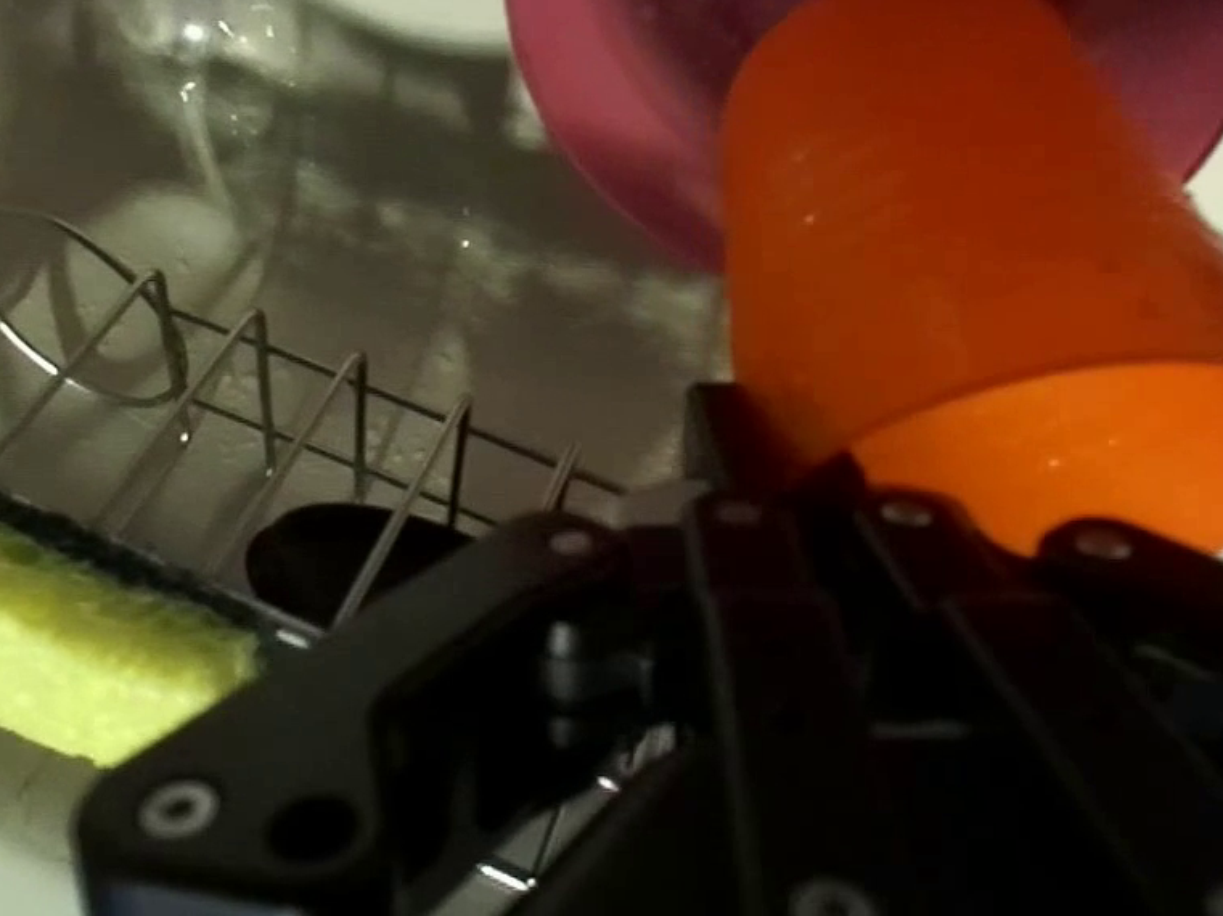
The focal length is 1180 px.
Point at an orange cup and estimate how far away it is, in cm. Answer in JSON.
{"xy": [1005, 331], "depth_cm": 13.4}
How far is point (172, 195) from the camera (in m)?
0.319
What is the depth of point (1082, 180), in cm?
14.8
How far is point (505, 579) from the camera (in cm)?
11.3
